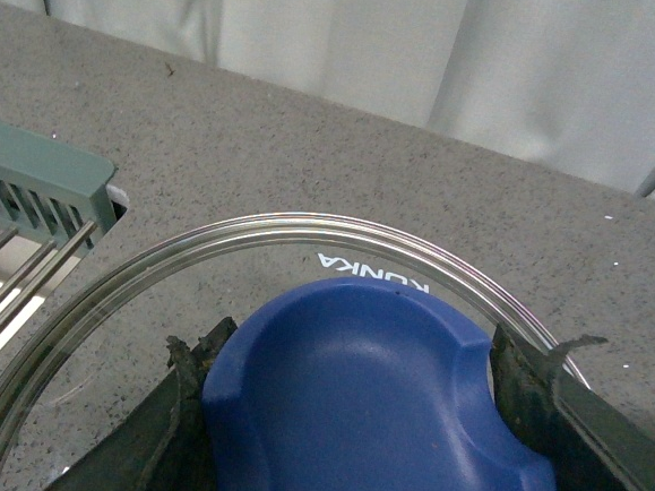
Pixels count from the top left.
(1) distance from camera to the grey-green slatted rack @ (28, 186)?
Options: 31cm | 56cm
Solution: 31cm
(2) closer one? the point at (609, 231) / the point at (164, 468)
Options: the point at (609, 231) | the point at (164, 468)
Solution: the point at (164, 468)
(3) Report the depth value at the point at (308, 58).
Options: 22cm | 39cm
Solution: 39cm
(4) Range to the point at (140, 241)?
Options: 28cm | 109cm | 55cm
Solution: 28cm
